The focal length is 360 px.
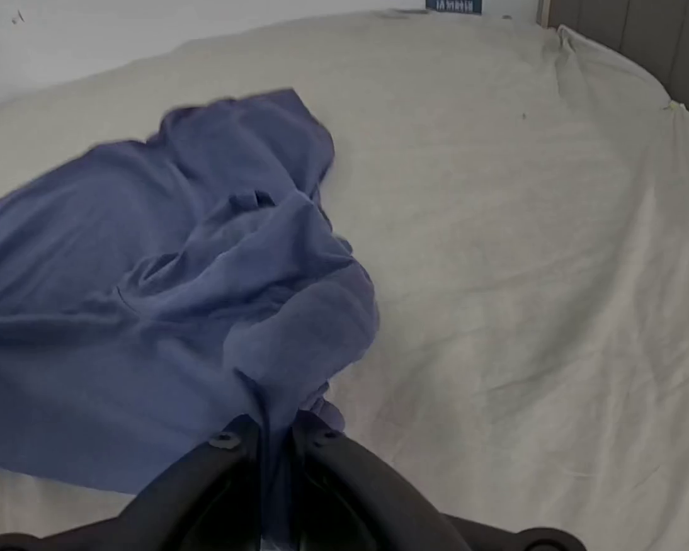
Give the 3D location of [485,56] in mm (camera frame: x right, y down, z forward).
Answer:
(261, -370, 525)

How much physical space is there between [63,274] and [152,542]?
28.5 cm

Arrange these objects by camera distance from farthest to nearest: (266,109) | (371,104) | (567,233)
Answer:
1. (371,104)
2. (266,109)
3. (567,233)

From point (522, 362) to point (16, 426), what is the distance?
0.34 m

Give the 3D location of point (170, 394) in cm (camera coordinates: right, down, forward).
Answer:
(-10.1, 7.3, 18.9)

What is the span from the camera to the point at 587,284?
0.24 metres

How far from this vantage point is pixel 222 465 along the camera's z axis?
74 millimetres

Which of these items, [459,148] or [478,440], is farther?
[459,148]

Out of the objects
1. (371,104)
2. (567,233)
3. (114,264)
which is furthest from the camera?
(371,104)

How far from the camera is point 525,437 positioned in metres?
0.18

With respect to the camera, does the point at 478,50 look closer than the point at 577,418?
No

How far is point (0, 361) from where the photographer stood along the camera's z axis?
18.1 cm

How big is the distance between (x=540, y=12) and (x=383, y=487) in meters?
1.26

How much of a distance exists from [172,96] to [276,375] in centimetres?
53.3

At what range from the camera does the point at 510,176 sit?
321mm

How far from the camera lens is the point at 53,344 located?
0.20 m

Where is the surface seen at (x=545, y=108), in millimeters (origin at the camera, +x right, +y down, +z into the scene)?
(281, -216, 407)

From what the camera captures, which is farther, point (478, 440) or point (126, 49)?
point (126, 49)

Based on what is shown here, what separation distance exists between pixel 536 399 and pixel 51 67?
52.74 inches

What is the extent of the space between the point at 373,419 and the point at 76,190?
364 millimetres

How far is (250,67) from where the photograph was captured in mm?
525

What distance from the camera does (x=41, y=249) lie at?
9.97 inches

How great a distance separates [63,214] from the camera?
0.929 ft
